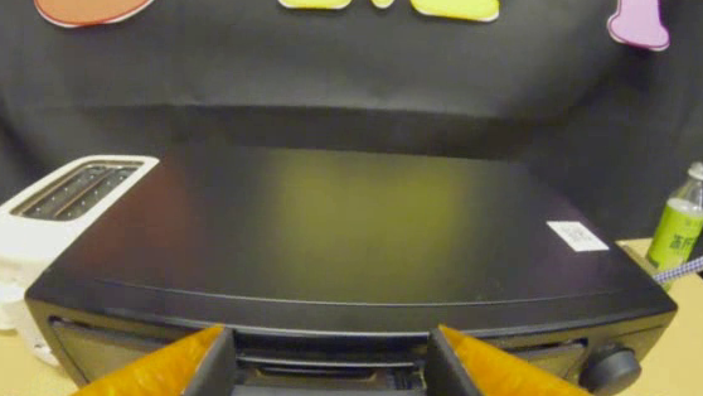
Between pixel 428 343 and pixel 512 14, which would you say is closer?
pixel 428 343

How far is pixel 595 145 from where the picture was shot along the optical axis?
2.020ft

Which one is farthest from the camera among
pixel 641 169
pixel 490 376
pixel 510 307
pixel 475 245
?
pixel 641 169

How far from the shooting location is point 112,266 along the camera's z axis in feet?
0.565

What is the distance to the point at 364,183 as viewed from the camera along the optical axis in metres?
0.292

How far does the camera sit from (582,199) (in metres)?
0.656

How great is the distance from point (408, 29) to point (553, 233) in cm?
43.8

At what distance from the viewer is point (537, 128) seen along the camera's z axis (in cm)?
60.0

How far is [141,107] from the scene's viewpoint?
0.543m

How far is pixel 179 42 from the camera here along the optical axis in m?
0.515

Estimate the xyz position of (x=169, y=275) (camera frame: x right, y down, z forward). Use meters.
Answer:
(-0.084, 0.042, 0.173)

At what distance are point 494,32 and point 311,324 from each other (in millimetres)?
571

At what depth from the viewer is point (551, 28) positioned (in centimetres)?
53.5

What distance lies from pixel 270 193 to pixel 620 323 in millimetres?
229

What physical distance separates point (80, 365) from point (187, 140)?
0.471 meters

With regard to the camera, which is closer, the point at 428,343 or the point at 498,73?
the point at 428,343

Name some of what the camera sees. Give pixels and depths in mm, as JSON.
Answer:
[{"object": "green bottle", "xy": [680, 221], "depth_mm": 354}, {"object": "toaster oven", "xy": [345, 246], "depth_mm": 209}, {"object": "white slot toaster", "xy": [56, 227], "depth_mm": 244}]

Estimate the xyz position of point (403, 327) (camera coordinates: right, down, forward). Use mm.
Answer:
(21, 59, 153)
